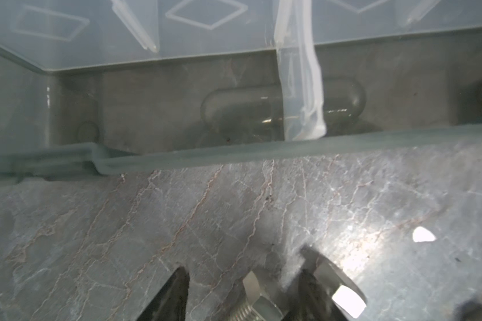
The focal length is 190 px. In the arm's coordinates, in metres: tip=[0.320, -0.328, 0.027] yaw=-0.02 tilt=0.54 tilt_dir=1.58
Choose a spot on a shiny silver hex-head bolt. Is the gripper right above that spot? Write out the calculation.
Shiny silver hex-head bolt: at (249, 309)
Spot straight below the gripper: (242, 263)
Error right in the picture: about 0.003 m
Error up in the picture: about -0.014 m
Picture right, in the arm's axes = (cos(yaw), sin(yaw)) = (cos(-0.02), sin(-0.02)) = (1.000, -0.020)
Picture up, in the arm's axes = (-sin(yaw), cos(yaw)) = (0.020, 1.000)
Move = error right * picture right + error up * picture up = 0.003 * (1.000, -0.020) + (-0.014) * (0.020, 1.000) = (0.003, -0.014) m
Goal = tip + move = (0.320, -0.328) + (0.003, -0.014) = (0.323, -0.342) m
Length of the move = sqrt(0.003^2 + (-0.014)^2) = 0.014 m
Lined up (within 0.02 m)? 0.014 < 0.02, so yes
